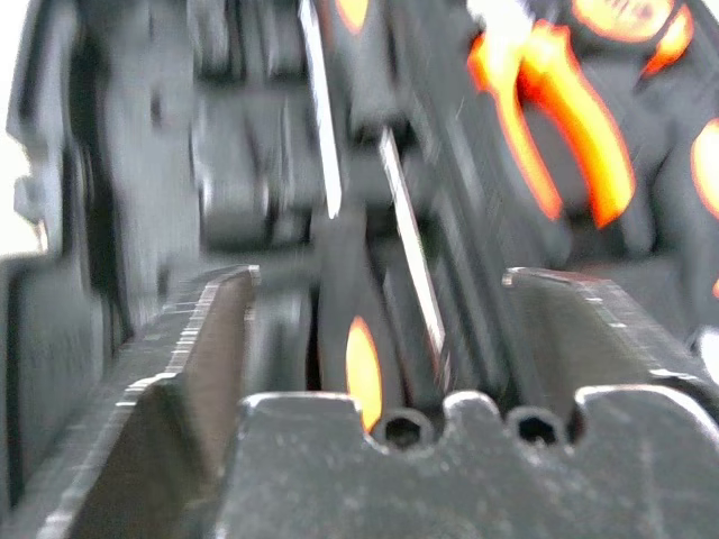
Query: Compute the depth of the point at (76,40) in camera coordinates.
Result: 163 mm
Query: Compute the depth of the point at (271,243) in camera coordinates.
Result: 151 mm
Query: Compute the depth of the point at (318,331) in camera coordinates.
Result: 138 mm
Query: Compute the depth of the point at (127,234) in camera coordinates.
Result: 152 mm
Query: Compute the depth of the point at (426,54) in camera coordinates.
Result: 176 mm
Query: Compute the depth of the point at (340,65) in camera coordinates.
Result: 174 mm
